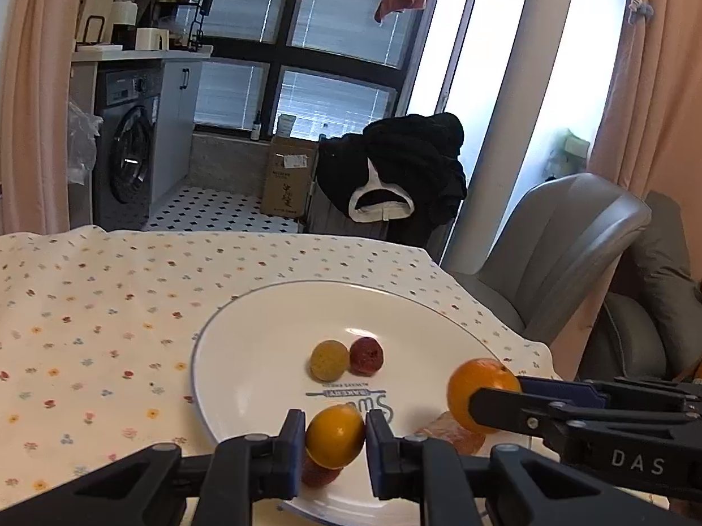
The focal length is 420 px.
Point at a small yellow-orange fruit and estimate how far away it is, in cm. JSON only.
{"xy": [335, 437], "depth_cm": 13.4}
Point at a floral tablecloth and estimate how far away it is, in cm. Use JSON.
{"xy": [31, 332], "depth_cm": 24.7}
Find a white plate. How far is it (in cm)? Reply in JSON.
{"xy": [252, 332], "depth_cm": 27.2}
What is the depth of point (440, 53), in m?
1.83
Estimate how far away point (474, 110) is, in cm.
136.1
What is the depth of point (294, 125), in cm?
248.7
